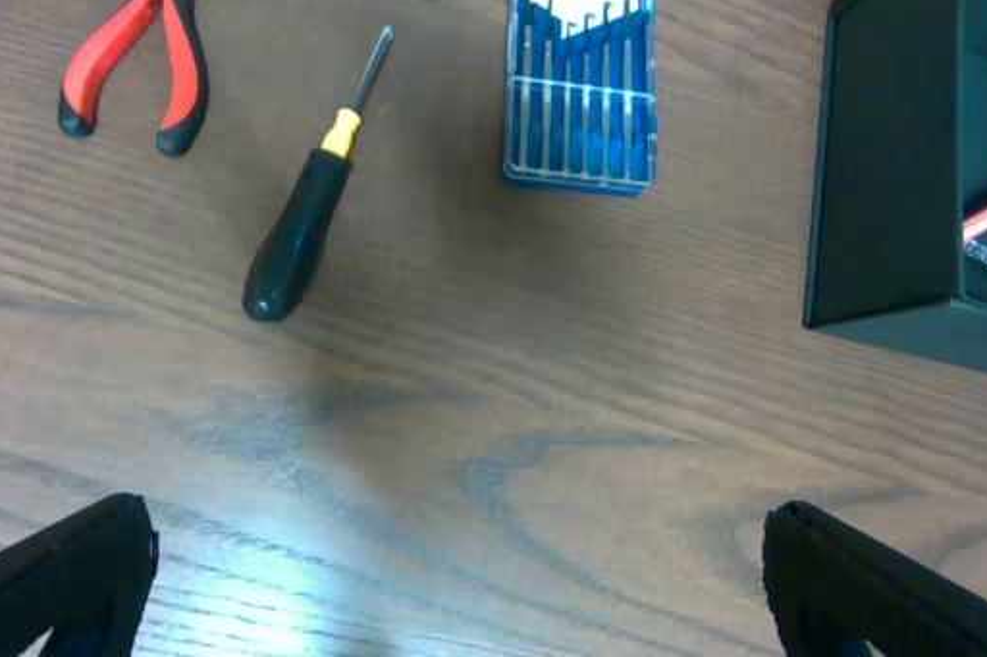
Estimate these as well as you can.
Prompt: Is the screwdriver at (292, 249) on the left or right of the gripper as seen in the photo?
Response: left

Prompt: Ignoring left-right and up-down, how far ahead of the fingers along the gripper's pointing direction is the screwdriver at (292, 249)?
Response: about 0.171 m

